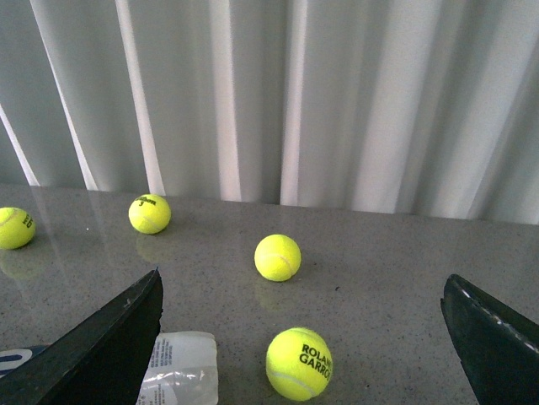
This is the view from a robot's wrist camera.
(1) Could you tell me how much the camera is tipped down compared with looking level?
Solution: 30°
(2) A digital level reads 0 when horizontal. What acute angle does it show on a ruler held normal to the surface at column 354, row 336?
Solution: 90°
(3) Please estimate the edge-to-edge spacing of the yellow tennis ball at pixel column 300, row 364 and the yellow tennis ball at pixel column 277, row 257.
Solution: 0.125 m
